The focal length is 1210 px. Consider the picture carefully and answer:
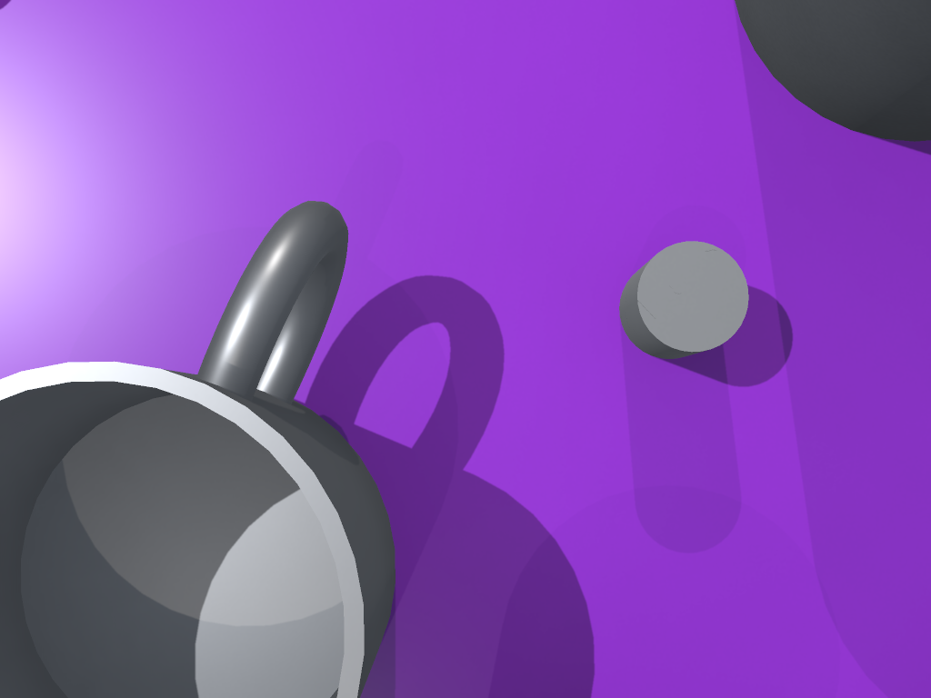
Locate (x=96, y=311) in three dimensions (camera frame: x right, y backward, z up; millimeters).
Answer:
(-80, -264, 8)

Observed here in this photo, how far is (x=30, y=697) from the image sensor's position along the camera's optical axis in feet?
0.79

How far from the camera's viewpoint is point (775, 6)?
0.24 m

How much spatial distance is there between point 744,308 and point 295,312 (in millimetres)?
87

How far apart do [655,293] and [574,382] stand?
35 millimetres

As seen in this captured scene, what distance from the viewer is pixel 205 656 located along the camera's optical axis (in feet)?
0.84

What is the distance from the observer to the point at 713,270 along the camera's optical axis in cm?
23.5

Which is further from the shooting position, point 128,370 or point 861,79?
point 861,79

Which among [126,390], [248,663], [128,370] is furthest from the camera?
[248,663]

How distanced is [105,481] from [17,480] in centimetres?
2.2

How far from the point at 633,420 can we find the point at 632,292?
3.3 cm

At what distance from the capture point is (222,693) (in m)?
0.26

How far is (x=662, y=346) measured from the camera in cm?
24.0

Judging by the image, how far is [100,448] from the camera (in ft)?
0.85

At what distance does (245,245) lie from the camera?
0.26 meters

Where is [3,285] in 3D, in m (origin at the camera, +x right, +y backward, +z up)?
(-0.101, -0.264, 0.014)

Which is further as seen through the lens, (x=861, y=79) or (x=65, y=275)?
(x=65, y=275)

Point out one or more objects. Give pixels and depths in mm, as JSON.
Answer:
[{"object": "mug", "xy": [195, 510], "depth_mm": 257}]
